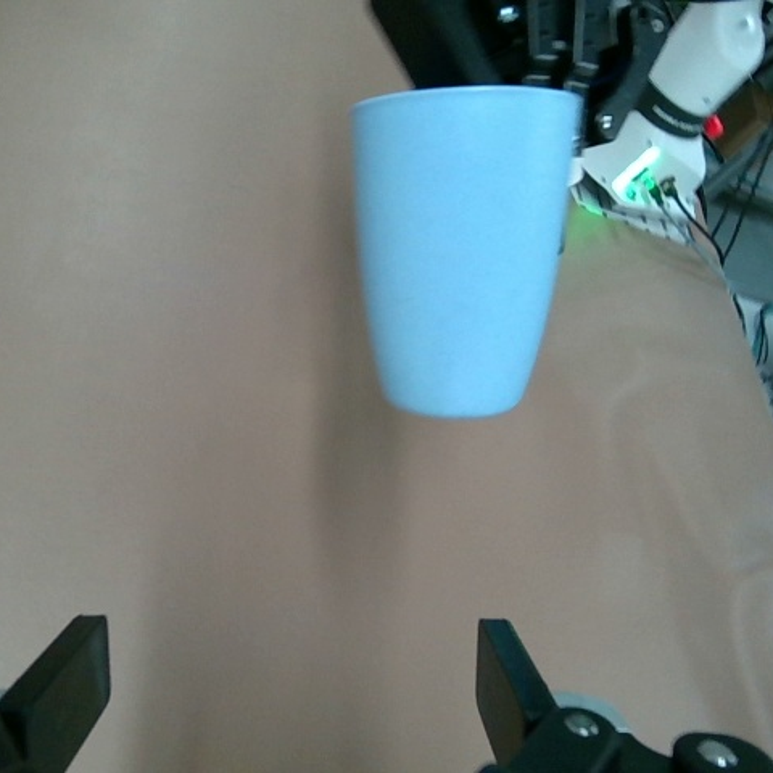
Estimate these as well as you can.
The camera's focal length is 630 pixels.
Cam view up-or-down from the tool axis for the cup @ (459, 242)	up
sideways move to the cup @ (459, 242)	right 6 cm
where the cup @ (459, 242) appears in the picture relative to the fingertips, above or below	above
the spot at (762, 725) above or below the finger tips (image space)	below
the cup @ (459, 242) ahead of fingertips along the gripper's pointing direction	10 cm
